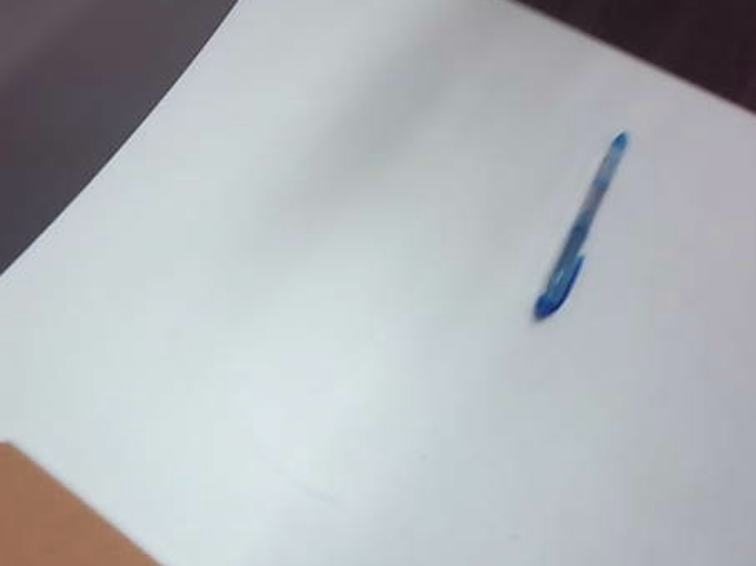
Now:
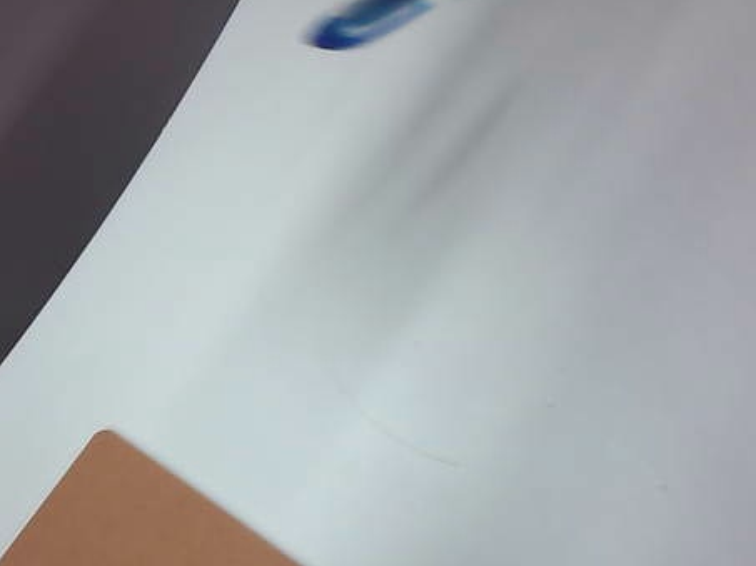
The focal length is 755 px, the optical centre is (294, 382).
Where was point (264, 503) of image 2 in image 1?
[156, 524]
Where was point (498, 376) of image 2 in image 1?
[381, 427]
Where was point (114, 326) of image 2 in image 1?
[26, 344]
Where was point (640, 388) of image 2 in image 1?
[499, 449]
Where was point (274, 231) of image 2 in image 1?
[192, 276]
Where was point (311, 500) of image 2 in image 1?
[201, 524]
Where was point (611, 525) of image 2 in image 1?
out of view
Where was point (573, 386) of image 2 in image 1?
[444, 442]
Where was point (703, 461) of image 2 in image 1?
[546, 516]
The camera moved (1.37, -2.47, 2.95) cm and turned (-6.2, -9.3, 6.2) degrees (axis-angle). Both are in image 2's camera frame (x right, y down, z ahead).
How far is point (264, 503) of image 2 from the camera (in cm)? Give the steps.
Match in image 1: (156, 524)
Lens distortion: small
Corrected for the turn = (156, 524) rotated by (6.2, 9.3, -6.2) degrees = (292, 446)
Shift in y = 446 - 503 = -57 px
Pixels from centre = 446 - 382 = 64 px
Depth = (focal length * move down - pixels from centre * move ahead) / shift = (755 * (-2.47) - 64 * 2.95) / (-57) = (-1864.85 - 188.8) / (-57) = -2053.65 / (-57) = 36.0 cm
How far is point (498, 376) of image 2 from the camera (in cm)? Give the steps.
Match in image 1: (381, 427)
Lens distortion: small
Corrected for the turn = (381, 427) rotated by (6.2, 9.3, -6.2) degrees = (509, 329)
Shift in y = 329 - 376 = -47 px
Pixels from centre = 329 - 382 = -53 px
Depth = (focal length * move down - pixels from centre * move ahead) / shift = (755 * (-2.47) - (-53) * 2.95) / (-47) = (-1864.85 - (-156.35)) / (-47) = -1708.5 / (-47) = 36.4 cm
